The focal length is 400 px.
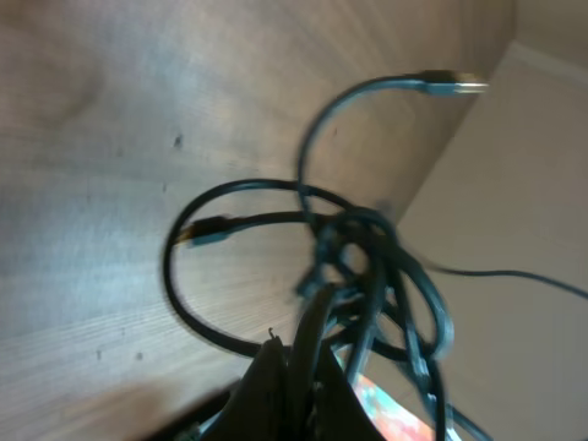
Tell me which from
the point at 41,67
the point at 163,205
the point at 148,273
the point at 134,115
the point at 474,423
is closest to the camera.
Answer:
the point at 41,67

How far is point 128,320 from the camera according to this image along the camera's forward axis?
12.14 inches

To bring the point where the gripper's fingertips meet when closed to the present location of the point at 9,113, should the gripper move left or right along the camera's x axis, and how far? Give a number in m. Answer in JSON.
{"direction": "left", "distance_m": 0.119}

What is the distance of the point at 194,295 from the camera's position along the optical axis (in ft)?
1.205

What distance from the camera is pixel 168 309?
344mm

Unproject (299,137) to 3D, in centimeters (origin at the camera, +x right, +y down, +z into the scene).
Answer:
(0.5, -7.4, 35.6)

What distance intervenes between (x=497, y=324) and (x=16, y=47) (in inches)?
34.27

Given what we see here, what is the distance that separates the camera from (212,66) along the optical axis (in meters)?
0.236

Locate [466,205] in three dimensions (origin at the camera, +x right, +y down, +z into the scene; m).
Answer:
(0.359, -0.032, 0.823)

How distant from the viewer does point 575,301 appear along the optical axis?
734 millimetres

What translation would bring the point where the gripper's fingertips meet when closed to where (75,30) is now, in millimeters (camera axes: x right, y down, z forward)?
(-92, -114, 72)

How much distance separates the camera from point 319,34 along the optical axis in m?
0.297

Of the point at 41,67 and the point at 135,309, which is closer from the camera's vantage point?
the point at 41,67

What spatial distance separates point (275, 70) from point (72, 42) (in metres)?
0.141

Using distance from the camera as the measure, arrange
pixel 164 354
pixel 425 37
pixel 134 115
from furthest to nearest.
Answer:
pixel 425 37, pixel 164 354, pixel 134 115

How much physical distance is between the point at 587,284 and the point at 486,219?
210 mm

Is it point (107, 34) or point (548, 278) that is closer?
point (107, 34)

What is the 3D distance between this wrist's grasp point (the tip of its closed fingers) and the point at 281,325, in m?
0.547

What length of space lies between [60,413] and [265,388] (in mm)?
320

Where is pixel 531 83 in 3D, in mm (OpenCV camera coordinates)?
(467, -269, 771)

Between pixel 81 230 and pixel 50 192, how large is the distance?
0.111 feet

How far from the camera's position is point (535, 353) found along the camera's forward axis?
0.763m

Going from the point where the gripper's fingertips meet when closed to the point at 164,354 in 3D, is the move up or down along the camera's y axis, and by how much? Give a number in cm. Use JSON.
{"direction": "down", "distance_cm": 9.7}

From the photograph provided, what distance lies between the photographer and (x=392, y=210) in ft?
2.549

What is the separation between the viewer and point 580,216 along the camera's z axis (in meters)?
0.730

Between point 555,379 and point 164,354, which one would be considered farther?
point 555,379

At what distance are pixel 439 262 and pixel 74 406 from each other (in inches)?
28.49
